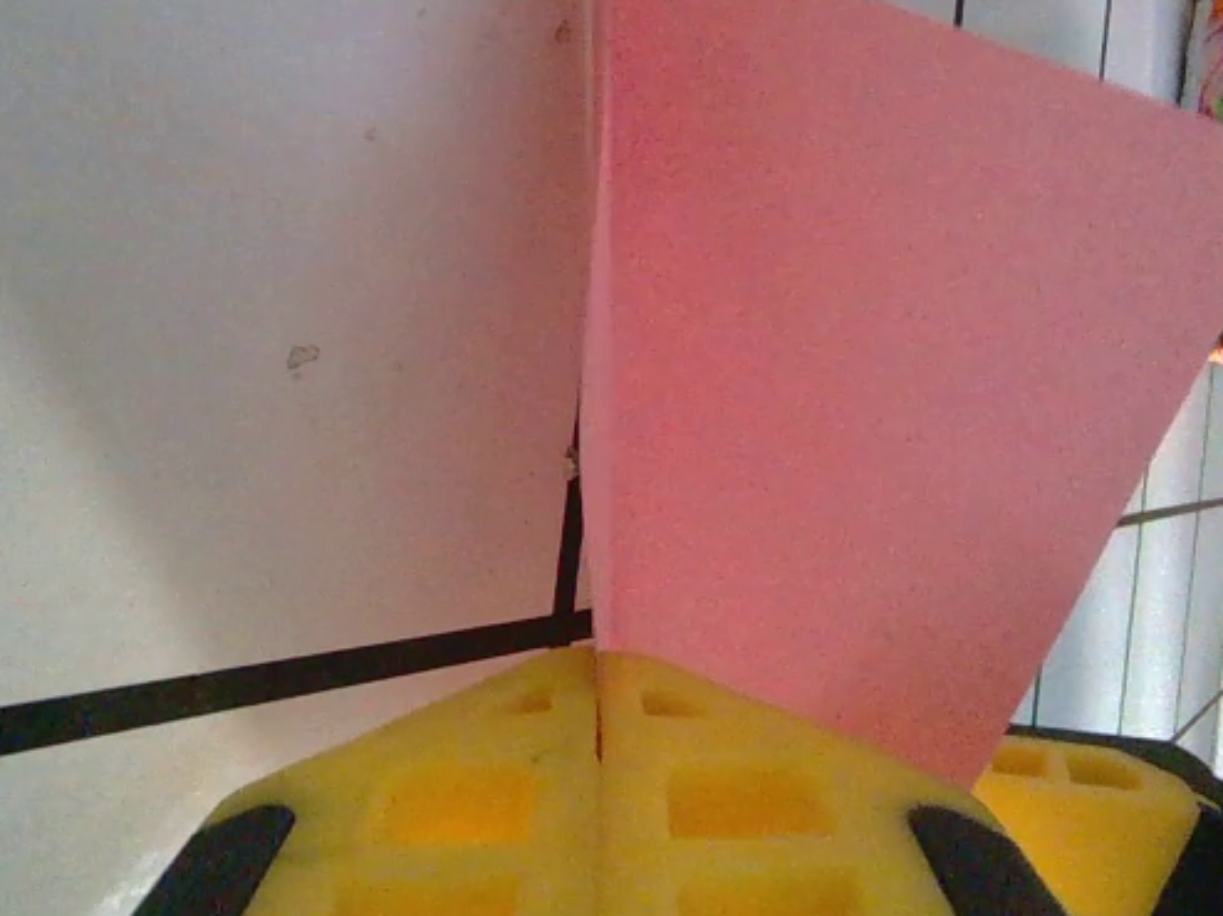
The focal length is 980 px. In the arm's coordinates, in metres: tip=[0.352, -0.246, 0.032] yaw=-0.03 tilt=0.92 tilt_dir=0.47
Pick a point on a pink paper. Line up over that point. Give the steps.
Pink paper: pixel (875, 367)
Where the gripper would land: (435, 644)
Error right in the picture ≈ 0.059 m
Error up in the picture ≈ 0.028 m
Picture right, in the arm's axes = (cos(yaw), sin(yaw)) = (cos(-0.03), sin(-0.03)) = (1.000, -0.030)
Picture up, in the arm's axes = (-sin(yaw), cos(yaw)) = (0.030, 1.000)
Move = error right × picture right + error up × picture up = 0.059 × (1.000, -0.030) + 0.028 × (0.030, 1.000) = (0.060, 0.026) m
Goal = tip + move = (0.352, -0.246) + (0.060, 0.026) = (0.412, -0.220) m
Length of the move = √(0.060² + 0.026²) = 0.065 m
Lined up to begin with (within 0.02 m)? 0.065 ≥ 0.02, so no
